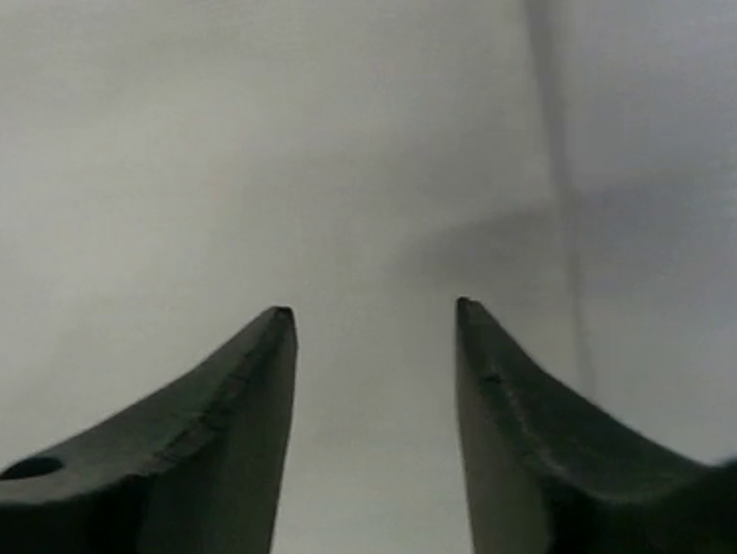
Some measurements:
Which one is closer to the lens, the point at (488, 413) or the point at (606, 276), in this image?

the point at (488, 413)

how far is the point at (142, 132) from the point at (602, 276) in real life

11.7 cm

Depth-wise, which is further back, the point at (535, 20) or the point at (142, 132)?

the point at (142, 132)

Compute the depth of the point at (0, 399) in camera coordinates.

24.3 cm

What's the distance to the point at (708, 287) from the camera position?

16.6 cm

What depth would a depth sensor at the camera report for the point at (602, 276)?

17.2 cm

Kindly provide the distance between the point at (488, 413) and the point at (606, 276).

8.8 cm

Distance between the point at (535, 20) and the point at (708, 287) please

6.8 cm

